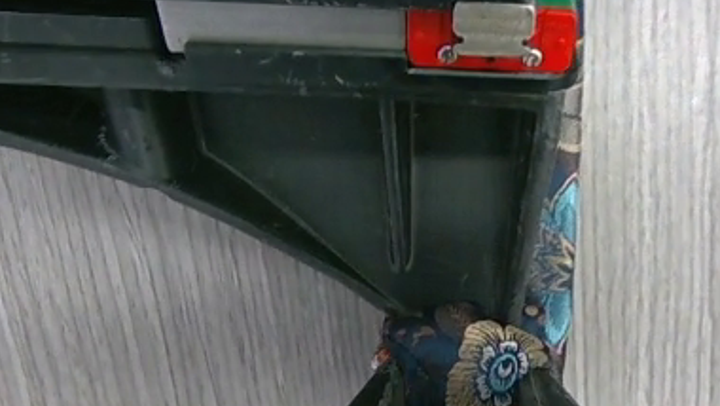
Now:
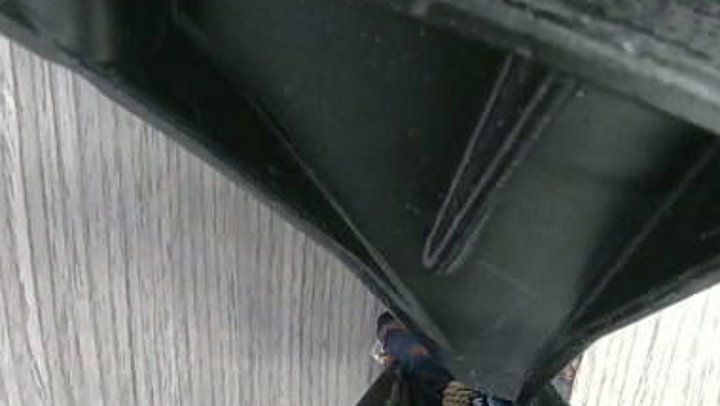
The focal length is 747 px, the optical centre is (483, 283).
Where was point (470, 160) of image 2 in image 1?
moved
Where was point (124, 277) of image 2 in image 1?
hidden
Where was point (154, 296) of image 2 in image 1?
hidden
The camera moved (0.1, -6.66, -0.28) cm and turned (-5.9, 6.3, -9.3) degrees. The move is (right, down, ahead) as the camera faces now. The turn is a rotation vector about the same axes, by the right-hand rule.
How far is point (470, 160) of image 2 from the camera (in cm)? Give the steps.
Same point in image 1: it moved, so can't triangulate
Estimated depth ≈ 7.8 cm
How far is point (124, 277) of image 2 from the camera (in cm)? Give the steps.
Same point in image 1: hidden, so can't triangulate
Estimated depth ≈ 15.3 cm
